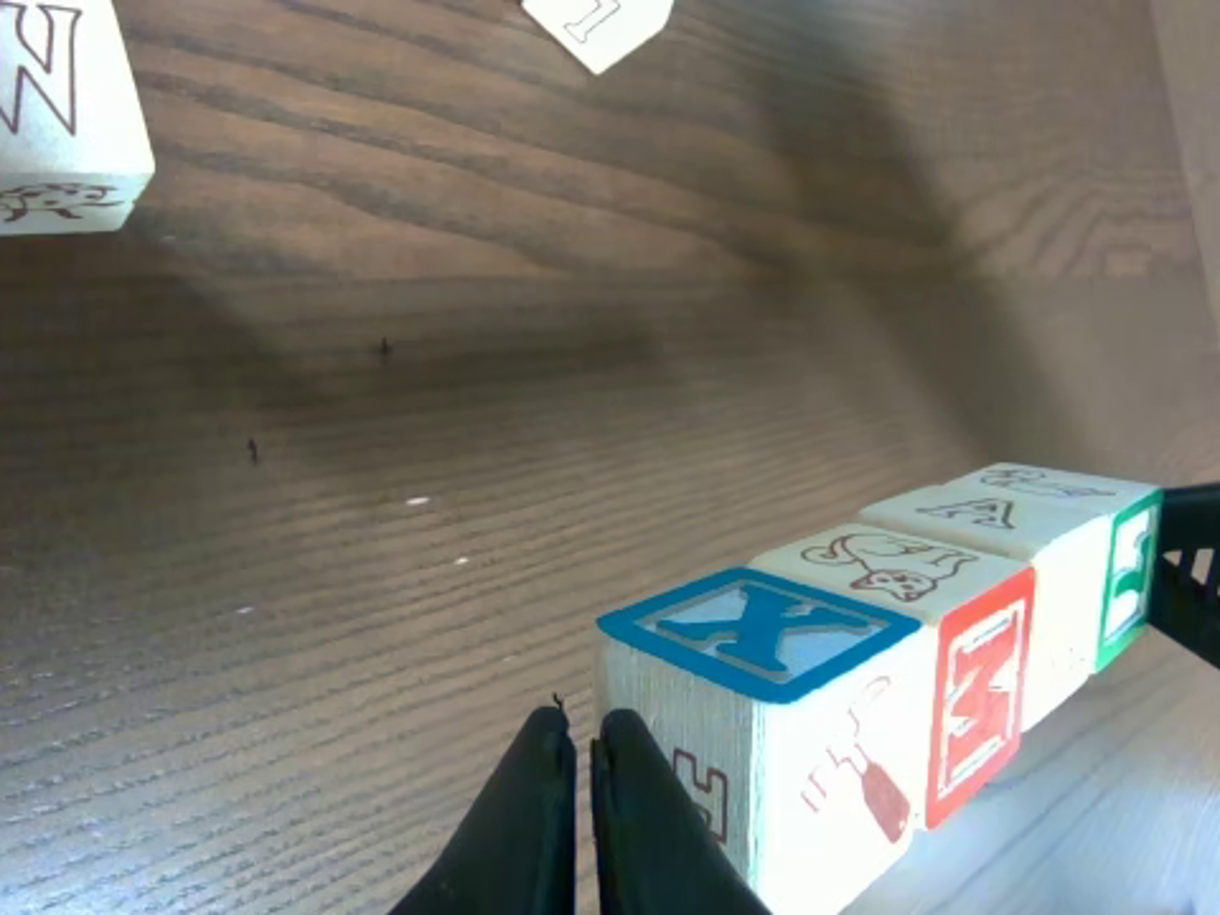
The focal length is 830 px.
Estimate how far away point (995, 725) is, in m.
0.116
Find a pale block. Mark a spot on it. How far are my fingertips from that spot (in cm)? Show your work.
Where the fingertips would meet: pixel (580, 751), depth ≈ 9.5 cm
Pale block: pixel (766, 669), depth ≈ 8.9 cm
Ahead = object depth − fingertip depth = 8.9 − 9.5 = -0.6 cm
Right of the fingertips ≈ 2.0 cm
Down from the fingertips ≈ -1.1 cm
Total distance = √(ahead² + right² + down²) = √((-0.6)² + 2.0² + (-1.1)²) = 2.4 cm
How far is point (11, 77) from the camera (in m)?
0.120
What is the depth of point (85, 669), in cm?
14.3
